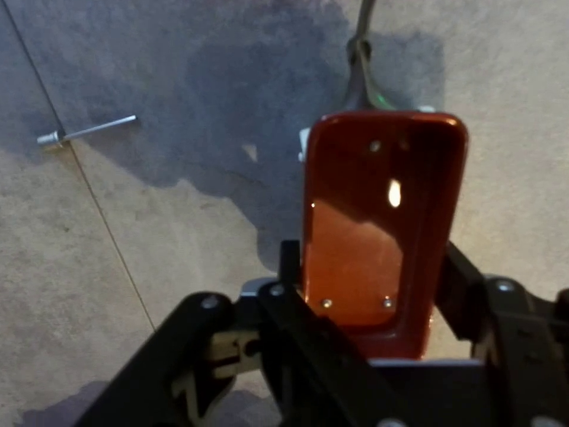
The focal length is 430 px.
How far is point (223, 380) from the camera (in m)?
0.118
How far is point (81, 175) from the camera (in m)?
0.178
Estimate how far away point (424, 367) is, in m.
0.095
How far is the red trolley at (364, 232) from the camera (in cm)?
15.0
